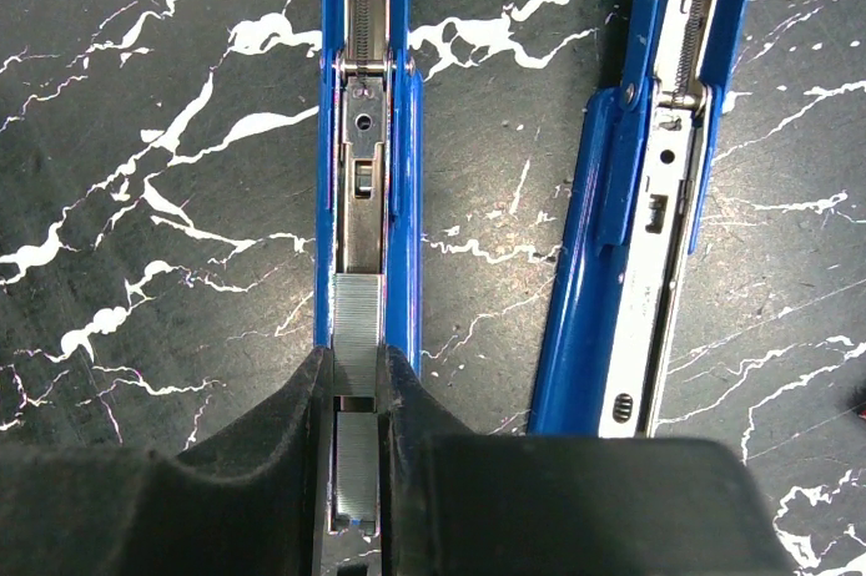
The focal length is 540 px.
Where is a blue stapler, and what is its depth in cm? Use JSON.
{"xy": [649, 132], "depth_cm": 14.3}
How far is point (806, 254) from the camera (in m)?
0.170
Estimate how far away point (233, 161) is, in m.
0.180
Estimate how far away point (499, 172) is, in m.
0.174
